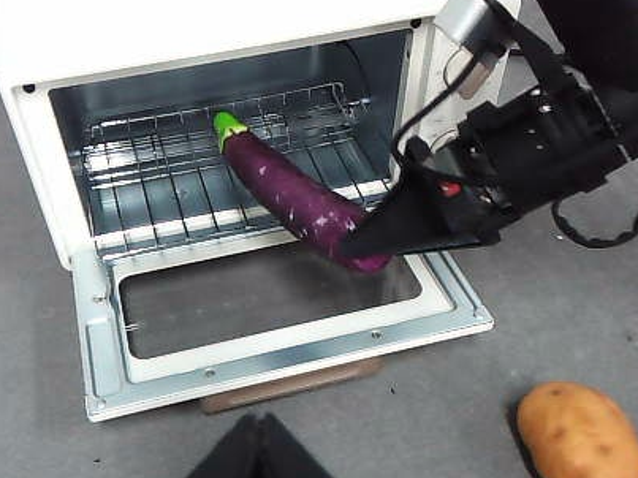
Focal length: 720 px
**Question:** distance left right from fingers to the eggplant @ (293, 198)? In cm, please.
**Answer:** Right 2.4 centimetres

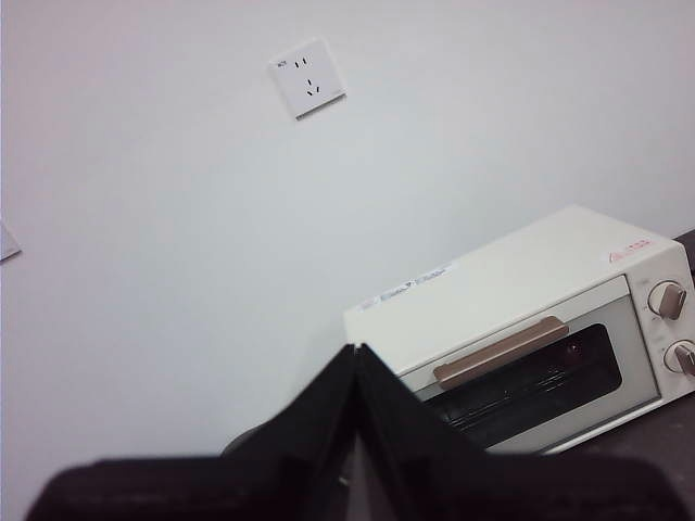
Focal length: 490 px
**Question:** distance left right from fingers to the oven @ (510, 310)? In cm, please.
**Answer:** Right 15.8 centimetres

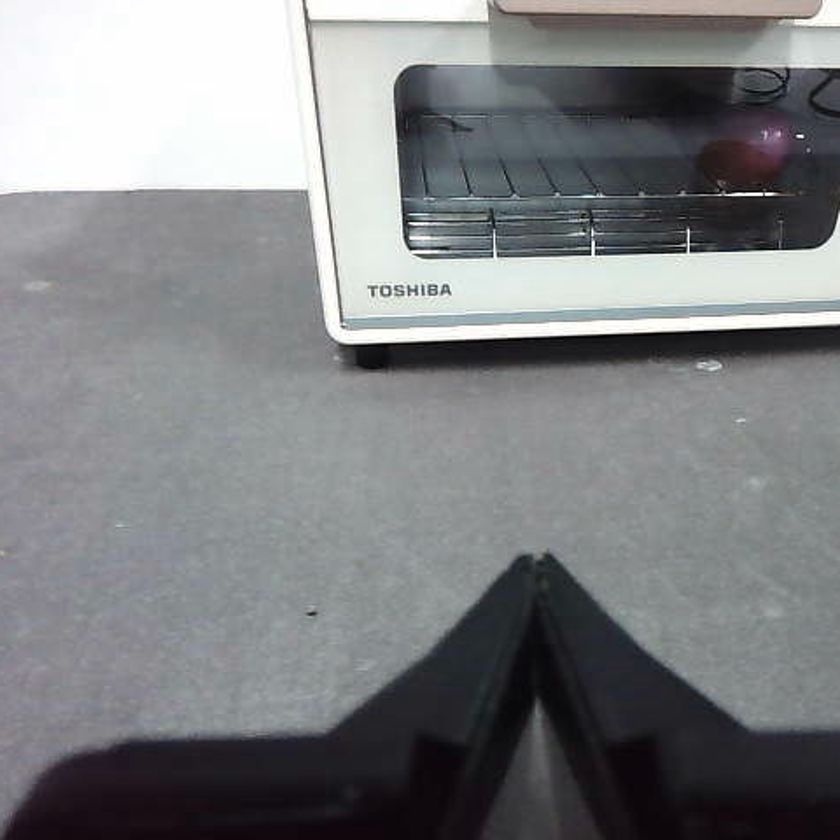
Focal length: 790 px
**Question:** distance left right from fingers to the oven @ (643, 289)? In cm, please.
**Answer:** Right 5.6 centimetres

